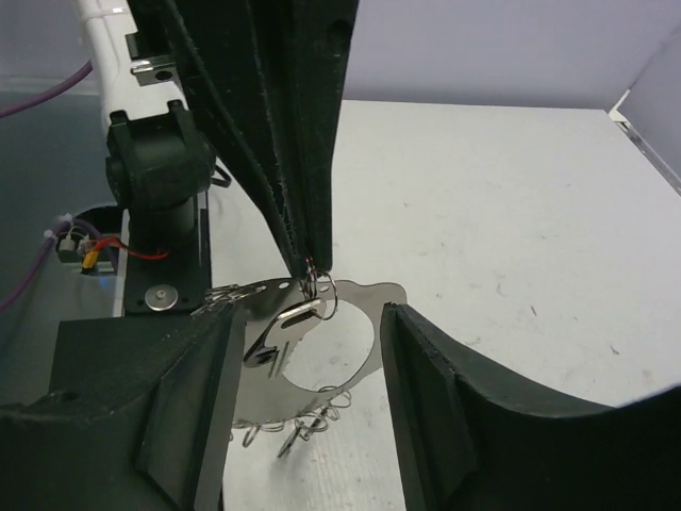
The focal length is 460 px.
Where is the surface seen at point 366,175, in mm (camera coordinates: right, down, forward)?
(34, -106, 613)

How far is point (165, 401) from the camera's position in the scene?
7.6 centimetres

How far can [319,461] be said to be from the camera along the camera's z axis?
0.374 metres

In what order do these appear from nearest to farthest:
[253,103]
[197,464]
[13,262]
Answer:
[197,464]
[253,103]
[13,262]

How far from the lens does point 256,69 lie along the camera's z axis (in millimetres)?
122

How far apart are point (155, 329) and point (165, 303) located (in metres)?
0.027

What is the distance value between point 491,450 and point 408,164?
23.87 inches

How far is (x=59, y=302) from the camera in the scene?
1.361 ft

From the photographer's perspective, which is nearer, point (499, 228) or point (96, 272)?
point (96, 272)

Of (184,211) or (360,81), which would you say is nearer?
(184,211)

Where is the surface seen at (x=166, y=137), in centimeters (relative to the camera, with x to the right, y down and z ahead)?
(-14.2, -9.6, 37.0)

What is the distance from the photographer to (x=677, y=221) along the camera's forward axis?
685 millimetres

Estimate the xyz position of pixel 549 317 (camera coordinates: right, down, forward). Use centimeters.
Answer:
(23.1, 6.9, 51.9)

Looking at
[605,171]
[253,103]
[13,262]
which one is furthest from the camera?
[605,171]

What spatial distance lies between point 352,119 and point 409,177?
137 millimetres

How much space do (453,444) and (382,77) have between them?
28.82 inches

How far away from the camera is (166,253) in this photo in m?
0.462

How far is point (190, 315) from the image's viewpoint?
434 millimetres

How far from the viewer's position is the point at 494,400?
70 mm

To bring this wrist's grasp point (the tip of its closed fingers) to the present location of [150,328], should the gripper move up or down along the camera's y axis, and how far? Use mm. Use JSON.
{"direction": "down", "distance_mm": 49}

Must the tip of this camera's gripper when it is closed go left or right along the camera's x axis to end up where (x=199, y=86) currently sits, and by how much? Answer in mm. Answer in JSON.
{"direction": "left", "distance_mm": 38}

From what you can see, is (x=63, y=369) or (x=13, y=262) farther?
(x=13, y=262)

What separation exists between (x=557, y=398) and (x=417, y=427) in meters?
0.038

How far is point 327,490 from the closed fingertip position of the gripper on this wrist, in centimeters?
27.0

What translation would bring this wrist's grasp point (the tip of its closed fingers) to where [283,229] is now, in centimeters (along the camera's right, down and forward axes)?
(-0.9, -2.6, 0.1)

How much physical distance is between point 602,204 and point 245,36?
27.05 inches

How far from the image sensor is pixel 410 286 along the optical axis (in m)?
0.507
